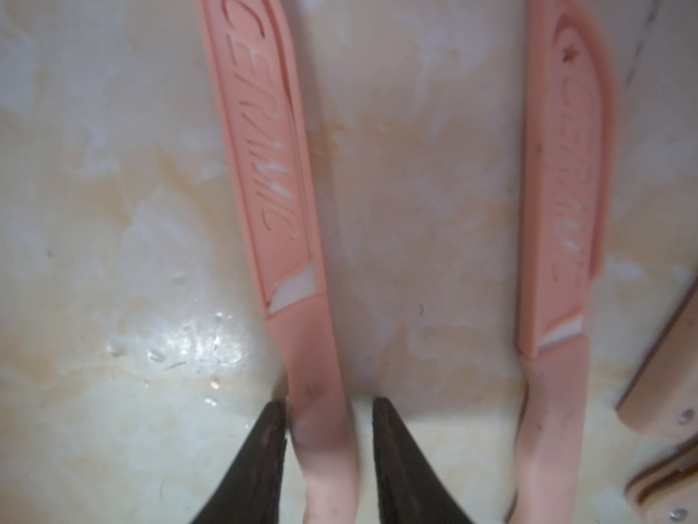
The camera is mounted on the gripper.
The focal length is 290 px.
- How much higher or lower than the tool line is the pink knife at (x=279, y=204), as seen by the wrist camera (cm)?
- up 6.6 centimeters
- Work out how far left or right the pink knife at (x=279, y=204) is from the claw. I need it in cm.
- left 1.2 centimeters
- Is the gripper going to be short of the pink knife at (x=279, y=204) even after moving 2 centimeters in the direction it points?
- no
